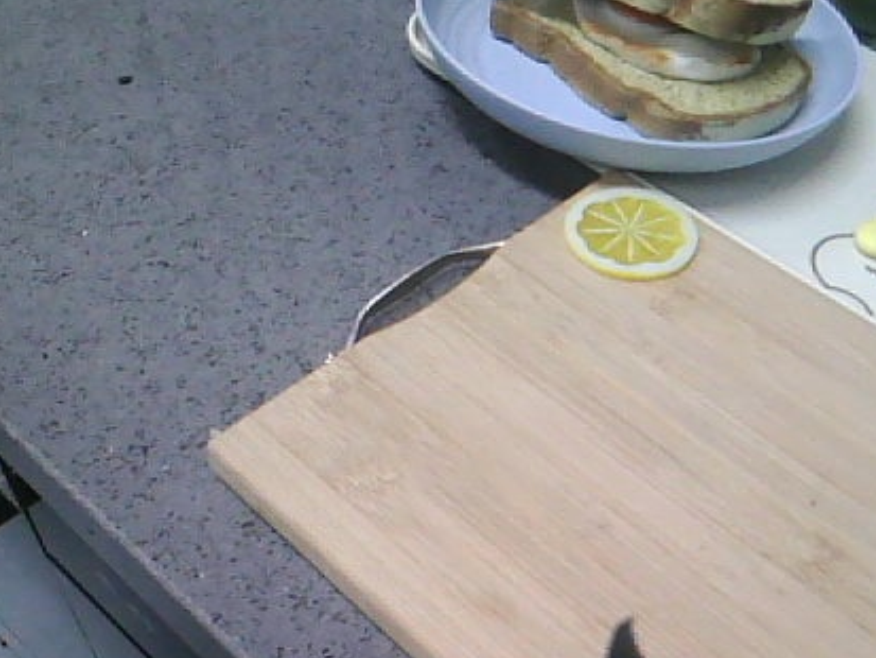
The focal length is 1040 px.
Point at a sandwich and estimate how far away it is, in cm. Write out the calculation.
Pixel: (677, 58)
Endpoints: (539, 61), (804, 61)
Apparent span = 804 - 539 = 265 px
Real span: about 13.1 cm
Distance from the camera = focal length * real span / apparent span = 1040 * 13.1 / 265 = 51.4 cm
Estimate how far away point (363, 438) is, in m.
0.384
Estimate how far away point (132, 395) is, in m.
0.410
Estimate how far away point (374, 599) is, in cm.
34.8
